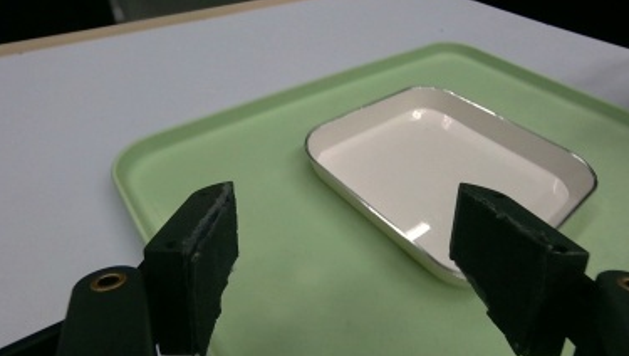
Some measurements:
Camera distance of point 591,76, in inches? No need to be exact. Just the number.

15

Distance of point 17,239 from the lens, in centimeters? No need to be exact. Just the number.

21

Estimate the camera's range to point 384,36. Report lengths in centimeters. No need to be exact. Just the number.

45

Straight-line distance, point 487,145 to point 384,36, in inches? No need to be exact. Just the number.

9

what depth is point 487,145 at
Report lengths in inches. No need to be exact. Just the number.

11

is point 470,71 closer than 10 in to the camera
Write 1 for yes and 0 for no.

0

